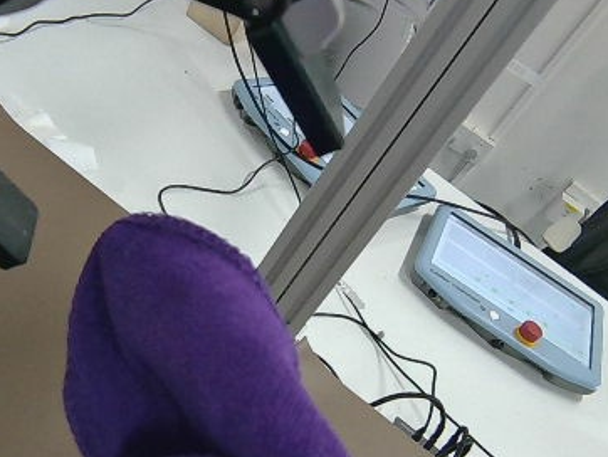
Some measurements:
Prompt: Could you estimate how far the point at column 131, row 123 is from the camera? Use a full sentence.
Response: The point at column 131, row 123 is at a depth of 101.8 cm.

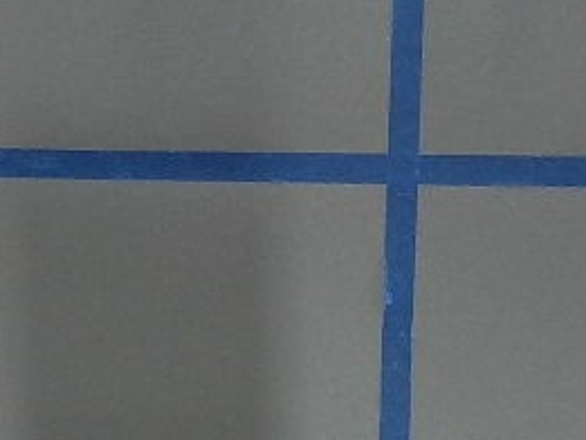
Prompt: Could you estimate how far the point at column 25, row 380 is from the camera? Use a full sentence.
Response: The point at column 25, row 380 is at a depth of 35.3 cm.

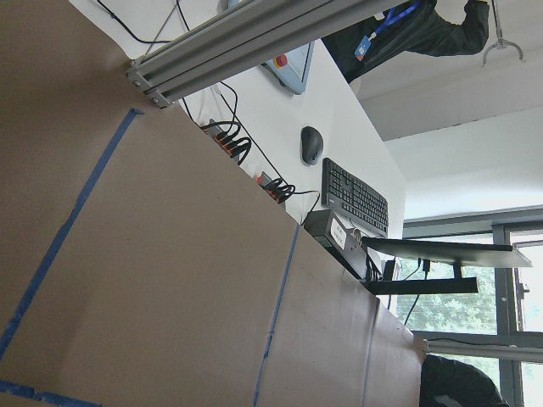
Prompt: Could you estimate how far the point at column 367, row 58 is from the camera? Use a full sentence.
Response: The point at column 367, row 58 is at a depth of 158.4 cm.

